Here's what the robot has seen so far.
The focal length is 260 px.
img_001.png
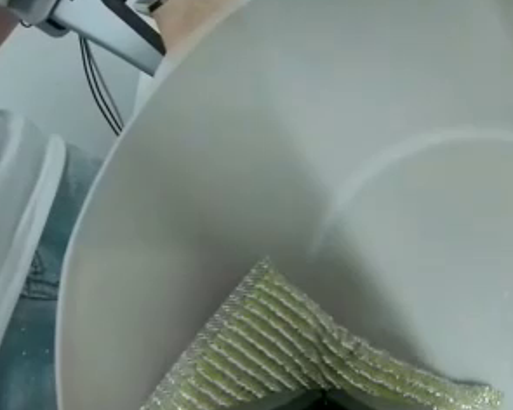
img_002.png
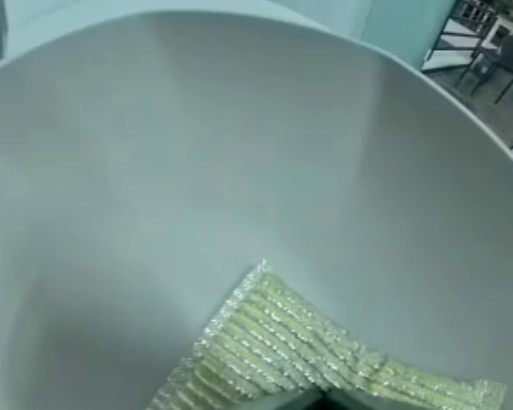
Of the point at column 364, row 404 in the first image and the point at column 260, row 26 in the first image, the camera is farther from the point at column 260, row 26 in the first image.
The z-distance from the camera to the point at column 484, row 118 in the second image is 1775 millimeters.
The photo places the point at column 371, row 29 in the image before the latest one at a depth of 119 millimeters.
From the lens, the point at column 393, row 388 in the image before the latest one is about 86 millimeters away.
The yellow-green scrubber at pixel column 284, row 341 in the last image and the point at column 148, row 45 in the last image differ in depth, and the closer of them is the yellow-green scrubber at pixel column 284, row 341 in the last image.
